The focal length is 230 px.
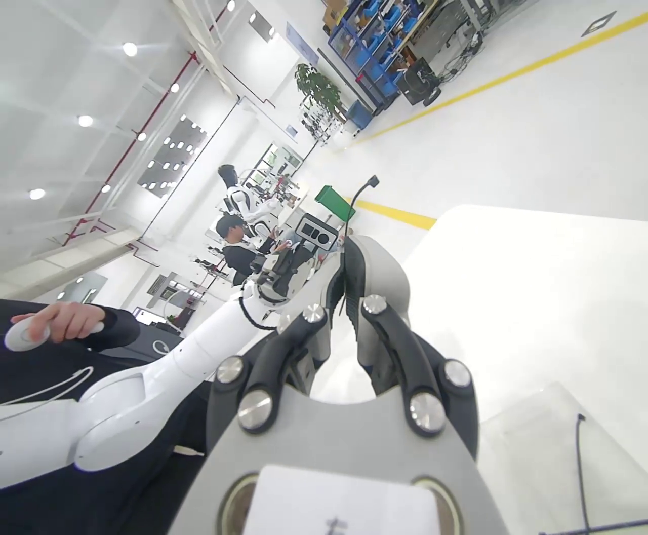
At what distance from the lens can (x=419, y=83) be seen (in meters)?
2.96

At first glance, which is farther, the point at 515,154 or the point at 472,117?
the point at 472,117

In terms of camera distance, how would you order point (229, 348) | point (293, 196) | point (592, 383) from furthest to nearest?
point (293, 196), point (229, 348), point (592, 383)

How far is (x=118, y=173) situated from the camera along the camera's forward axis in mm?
5309

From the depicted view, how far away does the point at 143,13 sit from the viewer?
383.8cm

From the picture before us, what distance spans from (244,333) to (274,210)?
2483mm

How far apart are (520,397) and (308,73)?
18.206ft

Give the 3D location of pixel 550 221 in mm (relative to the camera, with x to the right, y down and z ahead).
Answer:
(316, -43, 345)

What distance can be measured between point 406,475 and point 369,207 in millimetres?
2625

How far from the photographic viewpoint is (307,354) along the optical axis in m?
0.08

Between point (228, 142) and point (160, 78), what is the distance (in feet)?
5.48

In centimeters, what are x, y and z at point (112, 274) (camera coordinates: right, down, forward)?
(-526.3, 55.2, 515.2)

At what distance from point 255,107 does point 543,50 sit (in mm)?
6054

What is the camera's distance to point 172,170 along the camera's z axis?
5.78 meters

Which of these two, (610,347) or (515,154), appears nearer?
(610,347)

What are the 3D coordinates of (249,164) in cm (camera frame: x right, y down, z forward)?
(-260.7, -235.9, 623.8)

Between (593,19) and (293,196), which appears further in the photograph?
(293,196)

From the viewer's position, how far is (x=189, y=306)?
5210mm

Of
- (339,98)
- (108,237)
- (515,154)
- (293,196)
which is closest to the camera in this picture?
(515,154)

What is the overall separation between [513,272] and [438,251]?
15.6cm

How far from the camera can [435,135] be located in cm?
231.3

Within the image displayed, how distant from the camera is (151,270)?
5.48 metres

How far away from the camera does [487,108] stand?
73.51 inches
